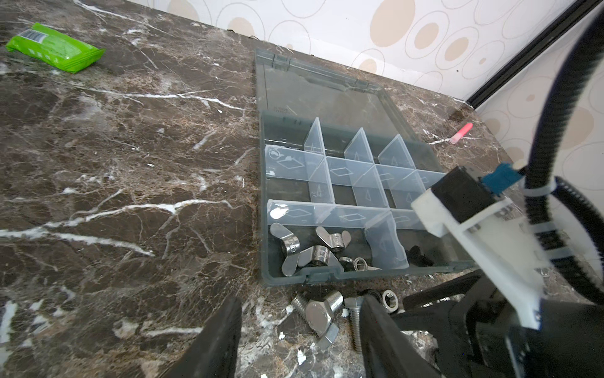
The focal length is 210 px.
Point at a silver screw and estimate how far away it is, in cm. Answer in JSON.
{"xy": [353, 302], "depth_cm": 22.1}
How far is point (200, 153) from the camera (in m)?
0.270
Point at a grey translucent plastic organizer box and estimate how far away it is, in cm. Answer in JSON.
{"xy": [344, 176], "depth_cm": 29.8}
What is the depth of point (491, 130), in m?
0.683
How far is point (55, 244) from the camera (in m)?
0.181
